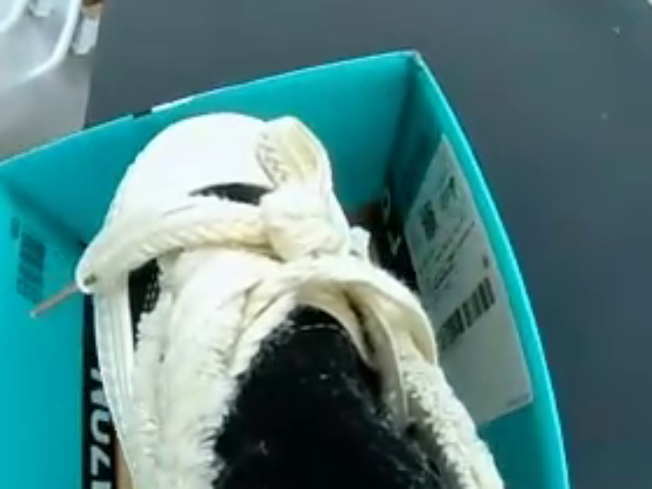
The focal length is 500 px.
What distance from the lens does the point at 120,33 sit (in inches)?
18.99

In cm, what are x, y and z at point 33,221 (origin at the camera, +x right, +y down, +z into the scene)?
(-15.2, -1.6, 22.8)

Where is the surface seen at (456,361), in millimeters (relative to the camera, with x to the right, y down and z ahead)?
(59, 48, 207)

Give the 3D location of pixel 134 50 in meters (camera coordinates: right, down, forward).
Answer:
(-0.185, -0.209, 0.462)

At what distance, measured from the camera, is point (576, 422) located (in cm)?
27.4

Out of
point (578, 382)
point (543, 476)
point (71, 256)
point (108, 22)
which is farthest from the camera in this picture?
point (108, 22)

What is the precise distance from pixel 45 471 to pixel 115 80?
0.383 m

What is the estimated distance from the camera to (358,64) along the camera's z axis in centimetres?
21.6

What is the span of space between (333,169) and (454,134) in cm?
9.4

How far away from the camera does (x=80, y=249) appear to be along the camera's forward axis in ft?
0.882

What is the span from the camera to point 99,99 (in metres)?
0.432

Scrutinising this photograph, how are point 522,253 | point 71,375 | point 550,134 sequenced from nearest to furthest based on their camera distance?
point 71,375, point 522,253, point 550,134

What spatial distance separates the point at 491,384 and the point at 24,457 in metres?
0.201

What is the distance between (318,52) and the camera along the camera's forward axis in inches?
17.01

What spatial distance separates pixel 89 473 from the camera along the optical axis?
217 mm

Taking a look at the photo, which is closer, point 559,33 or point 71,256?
point 71,256

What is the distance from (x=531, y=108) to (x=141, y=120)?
325 mm

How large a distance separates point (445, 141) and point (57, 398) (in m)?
0.219

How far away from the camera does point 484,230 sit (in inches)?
7.06

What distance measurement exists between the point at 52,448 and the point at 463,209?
0.705 ft

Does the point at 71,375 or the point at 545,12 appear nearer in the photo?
the point at 71,375

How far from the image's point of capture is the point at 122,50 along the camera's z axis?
1.531 ft

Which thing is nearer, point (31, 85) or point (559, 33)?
point (559, 33)
